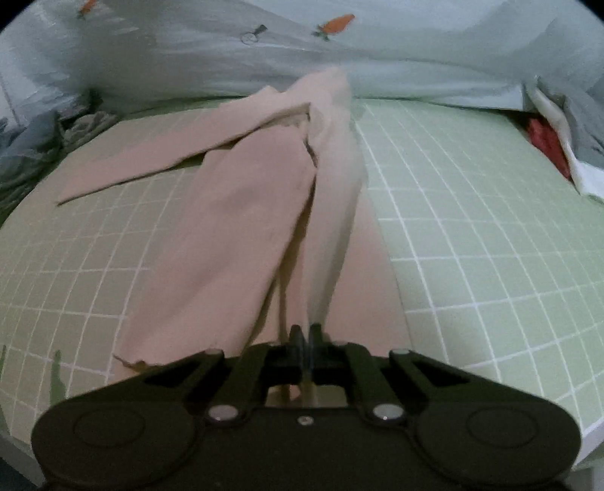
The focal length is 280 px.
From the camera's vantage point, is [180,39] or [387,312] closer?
[387,312]

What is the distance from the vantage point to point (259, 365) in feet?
0.256

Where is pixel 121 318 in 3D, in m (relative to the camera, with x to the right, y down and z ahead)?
(-0.139, 0.044, 0.173)

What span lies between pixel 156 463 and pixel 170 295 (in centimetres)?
13.8

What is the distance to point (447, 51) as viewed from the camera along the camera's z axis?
0.353 m

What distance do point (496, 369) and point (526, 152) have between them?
0.458 metres

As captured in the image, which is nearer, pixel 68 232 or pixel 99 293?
pixel 99 293

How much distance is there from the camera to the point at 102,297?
0.183m

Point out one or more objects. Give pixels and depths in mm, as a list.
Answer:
- pink long-sleeved garment [242,212]: 217 mm
- green checked bed sheet [472,227]: 233 mm

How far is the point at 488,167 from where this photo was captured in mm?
315

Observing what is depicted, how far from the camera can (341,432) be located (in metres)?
0.048

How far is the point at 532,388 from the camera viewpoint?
0.133m

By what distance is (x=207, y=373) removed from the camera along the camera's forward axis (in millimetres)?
72

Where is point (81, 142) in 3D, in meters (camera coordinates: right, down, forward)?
(-0.474, -0.245, 0.404)

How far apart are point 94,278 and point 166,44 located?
0.411 meters

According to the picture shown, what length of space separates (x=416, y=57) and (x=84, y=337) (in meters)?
0.593

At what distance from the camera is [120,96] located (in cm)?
43.9

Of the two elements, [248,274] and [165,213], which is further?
[165,213]
